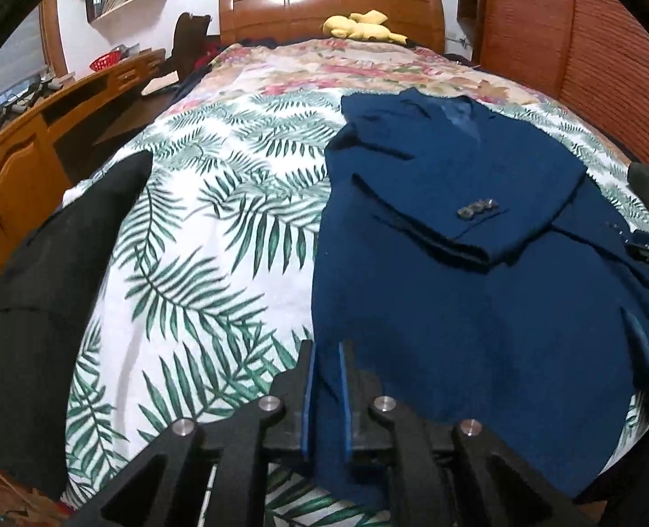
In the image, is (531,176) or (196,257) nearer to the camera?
(196,257)

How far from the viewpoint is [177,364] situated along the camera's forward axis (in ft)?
0.439

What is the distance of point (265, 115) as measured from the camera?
0.444 m

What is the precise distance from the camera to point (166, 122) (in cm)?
51.5

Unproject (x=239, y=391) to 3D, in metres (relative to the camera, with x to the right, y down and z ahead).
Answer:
(-0.044, 0.065, 0.127)

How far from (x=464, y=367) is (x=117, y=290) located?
222mm

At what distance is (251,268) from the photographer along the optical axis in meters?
0.187

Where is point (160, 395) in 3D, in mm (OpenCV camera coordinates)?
(-91, 71, 121)

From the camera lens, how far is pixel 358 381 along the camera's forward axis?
8.9 centimetres

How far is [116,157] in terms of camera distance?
0.395 m

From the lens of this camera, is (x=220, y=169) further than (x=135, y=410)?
Yes

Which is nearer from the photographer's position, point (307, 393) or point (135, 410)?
point (307, 393)

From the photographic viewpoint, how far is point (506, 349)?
0.125 m

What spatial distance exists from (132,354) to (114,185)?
7.47 inches

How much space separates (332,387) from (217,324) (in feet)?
0.272

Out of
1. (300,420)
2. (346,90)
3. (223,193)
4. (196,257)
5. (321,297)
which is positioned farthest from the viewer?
(346,90)

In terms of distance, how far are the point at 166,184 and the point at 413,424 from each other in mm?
304

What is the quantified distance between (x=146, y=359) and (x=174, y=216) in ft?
0.453

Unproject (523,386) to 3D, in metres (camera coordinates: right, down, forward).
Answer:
(0.106, 0.064, 0.109)

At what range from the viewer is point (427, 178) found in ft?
0.753

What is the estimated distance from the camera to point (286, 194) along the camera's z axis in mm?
252

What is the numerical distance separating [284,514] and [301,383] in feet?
0.233

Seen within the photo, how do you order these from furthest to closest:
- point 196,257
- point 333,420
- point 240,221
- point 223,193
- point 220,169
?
point 220,169
point 223,193
point 240,221
point 196,257
point 333,420
